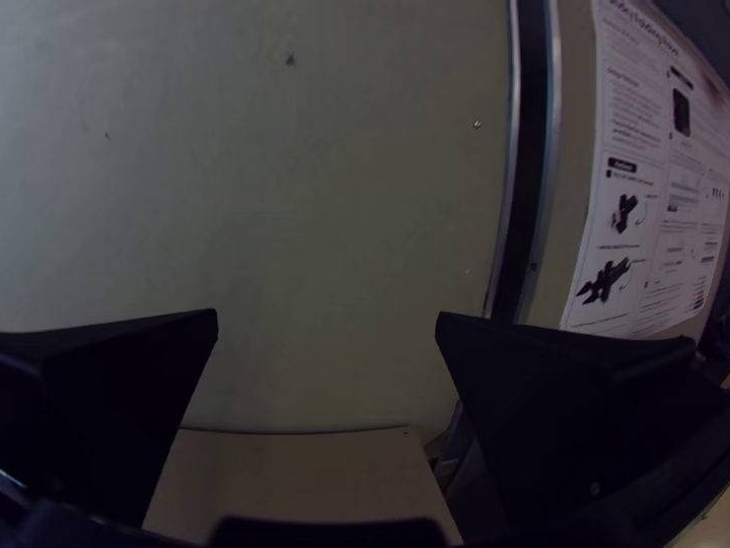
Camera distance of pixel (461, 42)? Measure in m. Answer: 0.457 metres
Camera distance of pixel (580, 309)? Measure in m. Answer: 0.689 metres
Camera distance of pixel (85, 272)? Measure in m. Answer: 0.459 metres
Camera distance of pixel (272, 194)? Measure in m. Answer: 0.487 metres
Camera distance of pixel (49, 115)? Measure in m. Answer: 0.348 metres
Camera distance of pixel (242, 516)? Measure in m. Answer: 0.440 metres
